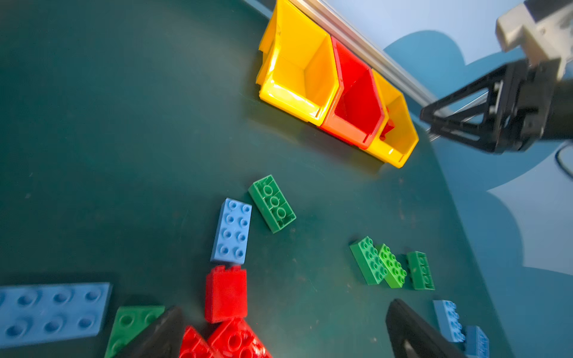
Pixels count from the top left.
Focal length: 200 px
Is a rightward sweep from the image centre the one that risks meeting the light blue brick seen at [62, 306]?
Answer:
no
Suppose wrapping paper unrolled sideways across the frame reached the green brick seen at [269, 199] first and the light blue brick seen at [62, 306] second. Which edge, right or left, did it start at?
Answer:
right
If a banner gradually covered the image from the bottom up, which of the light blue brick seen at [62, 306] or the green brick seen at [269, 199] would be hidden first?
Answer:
the light blue brick
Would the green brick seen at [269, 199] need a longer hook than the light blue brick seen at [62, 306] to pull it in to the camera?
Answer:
yes
